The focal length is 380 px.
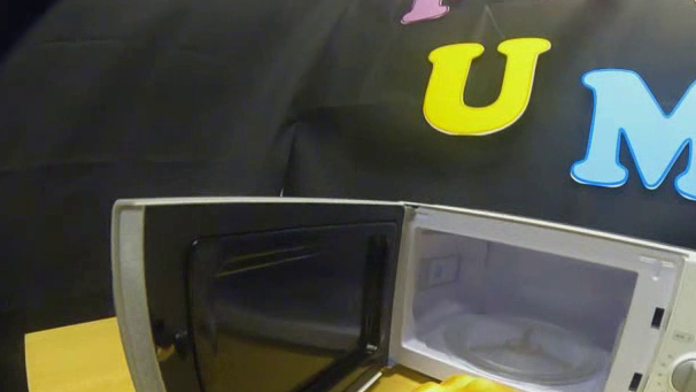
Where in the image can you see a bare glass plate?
(525, 346)

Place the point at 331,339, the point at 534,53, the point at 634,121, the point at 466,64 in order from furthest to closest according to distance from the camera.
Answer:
the point at 466,64, the point at 534,53, the point at 634,121, the point at 331,339

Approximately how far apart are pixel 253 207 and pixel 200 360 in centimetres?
10.7

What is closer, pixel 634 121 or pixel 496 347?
pixel 496 347

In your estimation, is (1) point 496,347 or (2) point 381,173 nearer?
(1) point 496,347

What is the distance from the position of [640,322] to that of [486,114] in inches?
24.55

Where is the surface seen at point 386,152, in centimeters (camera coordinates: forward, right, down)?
(94.0, 9.0, -12.5)

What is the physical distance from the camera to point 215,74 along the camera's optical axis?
38.78 inches

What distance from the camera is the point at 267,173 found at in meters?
1.133

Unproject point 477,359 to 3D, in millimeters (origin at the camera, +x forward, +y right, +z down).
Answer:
(391, 149, 224)

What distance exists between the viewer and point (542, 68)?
69.9cm

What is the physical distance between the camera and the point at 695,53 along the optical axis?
46.8 cm

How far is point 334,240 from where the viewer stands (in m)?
0.313

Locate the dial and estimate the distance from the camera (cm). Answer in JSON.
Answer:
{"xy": [691, 374], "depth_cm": 17.8}

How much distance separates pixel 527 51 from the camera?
73.2 cm

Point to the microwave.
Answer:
(571, 325)

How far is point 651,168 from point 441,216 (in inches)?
17.17

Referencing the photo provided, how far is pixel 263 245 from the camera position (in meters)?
0.242

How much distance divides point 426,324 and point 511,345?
0.398 feet

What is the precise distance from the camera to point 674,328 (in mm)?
206
